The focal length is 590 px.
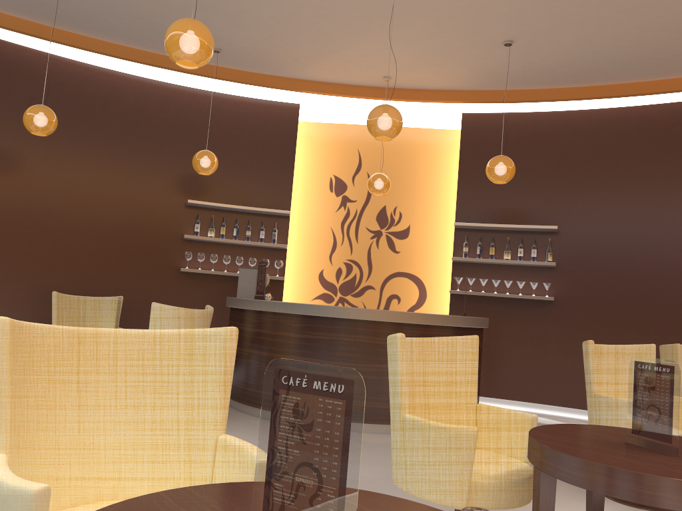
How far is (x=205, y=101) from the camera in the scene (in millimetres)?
7822

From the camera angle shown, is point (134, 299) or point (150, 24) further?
point (134, 299)

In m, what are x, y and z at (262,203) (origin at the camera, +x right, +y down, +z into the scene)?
(-1.05, -0.70, 7.92)

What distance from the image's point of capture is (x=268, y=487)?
106 centimetres

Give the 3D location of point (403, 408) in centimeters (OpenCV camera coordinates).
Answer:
(27, 66, 253)

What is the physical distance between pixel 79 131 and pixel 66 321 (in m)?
2.40

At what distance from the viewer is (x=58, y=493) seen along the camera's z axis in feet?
5.62

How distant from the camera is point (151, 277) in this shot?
7.47m

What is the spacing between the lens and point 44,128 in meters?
5.56

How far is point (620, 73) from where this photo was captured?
6.75 m

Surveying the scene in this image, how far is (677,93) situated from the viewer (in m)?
6.88

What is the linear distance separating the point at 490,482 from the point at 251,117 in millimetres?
6497

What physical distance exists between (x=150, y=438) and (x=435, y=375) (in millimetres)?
1547

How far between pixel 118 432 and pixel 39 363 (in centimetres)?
35

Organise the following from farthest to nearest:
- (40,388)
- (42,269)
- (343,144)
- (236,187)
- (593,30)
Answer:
1. (343,144)
2. (236,187)
3. (42,269)
4. (593,30)
5. (40,388)

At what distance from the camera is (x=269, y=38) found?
6571 millimetres

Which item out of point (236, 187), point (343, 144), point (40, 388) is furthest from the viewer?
point (343, 144)

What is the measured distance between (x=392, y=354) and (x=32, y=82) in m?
6.25

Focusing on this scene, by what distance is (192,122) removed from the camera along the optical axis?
7.75m

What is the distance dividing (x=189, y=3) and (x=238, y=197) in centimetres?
262

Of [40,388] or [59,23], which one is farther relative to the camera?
[59,23]

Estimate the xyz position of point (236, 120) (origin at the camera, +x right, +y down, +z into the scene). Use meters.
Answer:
(-1.41, -1.81, 7.92)
